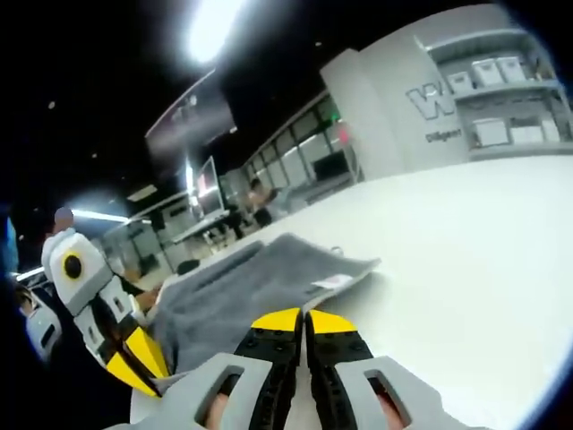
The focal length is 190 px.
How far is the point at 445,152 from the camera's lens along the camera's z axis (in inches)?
71.25

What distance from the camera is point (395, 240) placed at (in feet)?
0.912

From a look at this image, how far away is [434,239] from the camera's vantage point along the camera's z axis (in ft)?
0.739

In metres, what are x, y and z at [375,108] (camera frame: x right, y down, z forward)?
(1.148, -1.677, 2.282)

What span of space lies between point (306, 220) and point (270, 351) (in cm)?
60.8

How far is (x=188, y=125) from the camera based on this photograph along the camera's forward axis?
2.186 feet

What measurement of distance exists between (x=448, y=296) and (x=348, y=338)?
0.129 meters

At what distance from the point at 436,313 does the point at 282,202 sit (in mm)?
2479

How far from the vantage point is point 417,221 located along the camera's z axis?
0.304 m

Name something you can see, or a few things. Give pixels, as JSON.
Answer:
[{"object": "towel", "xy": [260, 286]}]

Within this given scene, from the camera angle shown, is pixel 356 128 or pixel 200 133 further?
pixel 356 128

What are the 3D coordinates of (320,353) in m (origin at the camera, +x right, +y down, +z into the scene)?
(0.009, 0.054, 0.065)

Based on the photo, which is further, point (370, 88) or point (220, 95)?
point (370, 88)

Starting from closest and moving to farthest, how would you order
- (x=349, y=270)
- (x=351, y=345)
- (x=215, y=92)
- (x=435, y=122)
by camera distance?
(x=351, y=345)
(x=349, y=270)
(x=215, y=92)
(x=435, y=122)

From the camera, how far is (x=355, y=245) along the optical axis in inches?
12.74

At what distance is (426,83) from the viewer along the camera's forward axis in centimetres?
152.4

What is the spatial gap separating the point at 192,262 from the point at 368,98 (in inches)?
117.20

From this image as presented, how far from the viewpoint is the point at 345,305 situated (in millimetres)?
187
